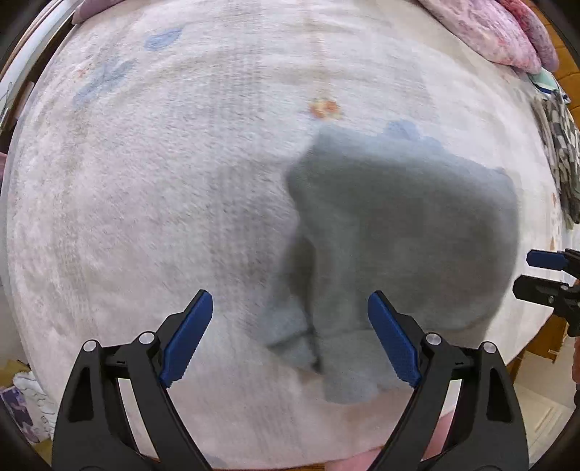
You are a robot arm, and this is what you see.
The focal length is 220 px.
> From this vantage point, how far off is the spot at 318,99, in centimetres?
Roughly 23.3 centimetres.
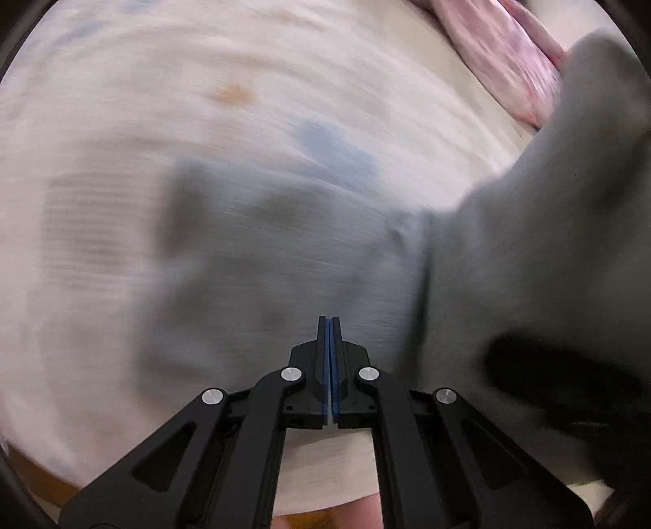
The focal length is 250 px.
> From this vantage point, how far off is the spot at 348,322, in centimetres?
Roughly 22.0 centimetres.
